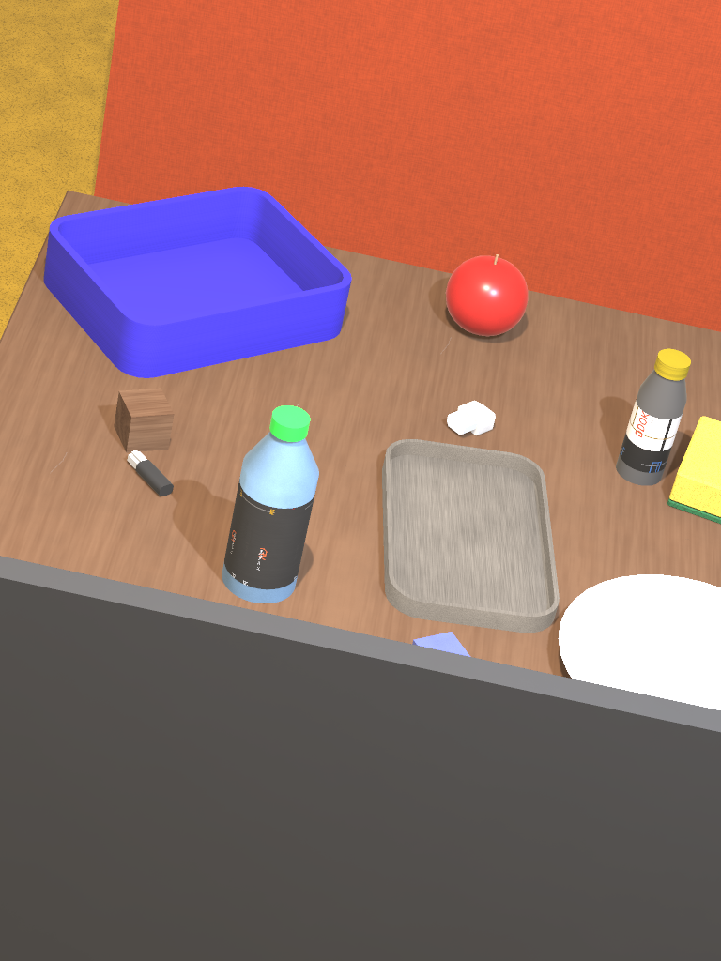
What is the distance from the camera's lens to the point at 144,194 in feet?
8.654

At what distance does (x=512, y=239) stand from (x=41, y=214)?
1586 millimetres

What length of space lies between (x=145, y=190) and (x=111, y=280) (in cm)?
43.8

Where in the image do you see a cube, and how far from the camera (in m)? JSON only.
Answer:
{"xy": [144, 419], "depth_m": 1.996}

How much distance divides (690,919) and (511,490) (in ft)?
2.057

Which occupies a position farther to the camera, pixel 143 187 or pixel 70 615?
pixel 143 187

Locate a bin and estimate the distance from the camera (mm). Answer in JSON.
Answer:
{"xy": [195, 281], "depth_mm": 2244}

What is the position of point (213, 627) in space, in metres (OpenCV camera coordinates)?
(-0.089, 0.089, 1.409)

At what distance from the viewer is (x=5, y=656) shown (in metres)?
1.442

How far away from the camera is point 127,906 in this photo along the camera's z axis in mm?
1559

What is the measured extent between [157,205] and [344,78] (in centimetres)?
37.9

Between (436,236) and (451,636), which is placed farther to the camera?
(436,236)

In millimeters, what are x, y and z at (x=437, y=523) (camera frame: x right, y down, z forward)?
(66, 37, 2007)

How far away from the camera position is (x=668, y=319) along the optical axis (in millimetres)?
2654

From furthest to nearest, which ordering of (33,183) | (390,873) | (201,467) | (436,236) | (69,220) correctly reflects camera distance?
(33,183), (436,236), (69,220), (201,467), (390,873)

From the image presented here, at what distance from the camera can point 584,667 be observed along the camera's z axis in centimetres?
187.0

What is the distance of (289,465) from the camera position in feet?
5.951

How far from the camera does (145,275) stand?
2.236m

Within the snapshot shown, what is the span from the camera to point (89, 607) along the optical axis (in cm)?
141.1
